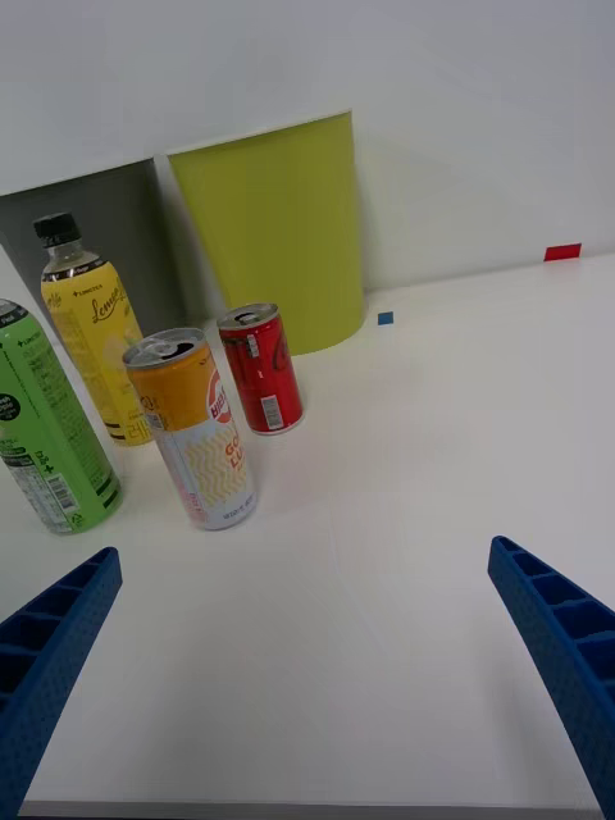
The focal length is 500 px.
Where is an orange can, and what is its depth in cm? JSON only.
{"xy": [178, 386], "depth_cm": 29.4}
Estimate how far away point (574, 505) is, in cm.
30.8
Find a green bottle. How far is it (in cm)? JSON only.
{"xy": [45, 437], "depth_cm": 34.0}
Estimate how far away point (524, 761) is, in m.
0.202
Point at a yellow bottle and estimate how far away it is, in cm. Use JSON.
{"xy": [89, 303], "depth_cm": 40.6}
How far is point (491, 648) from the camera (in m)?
0.244
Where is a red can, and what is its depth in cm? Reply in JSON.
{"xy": [256, 351], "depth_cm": 40.0}
